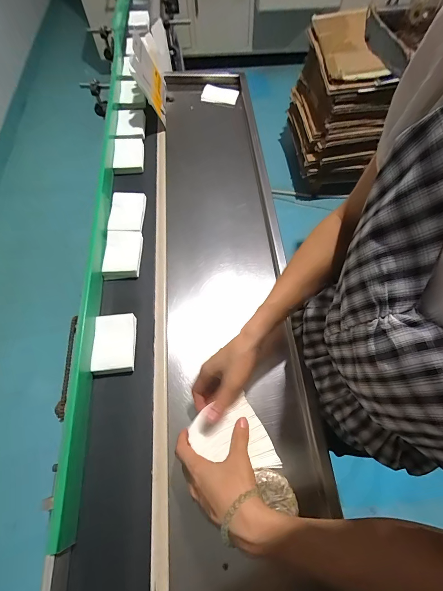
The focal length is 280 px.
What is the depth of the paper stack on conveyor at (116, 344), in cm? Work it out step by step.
Edges: (113, 314), (113, 374)
Actual span ~ 10.5 cm
Span in the image = 374 - 314 = 60 px
Distance from the camera = focal length * actual span / span in the image = 280 * 10.5 / 60 = 49.0 cm
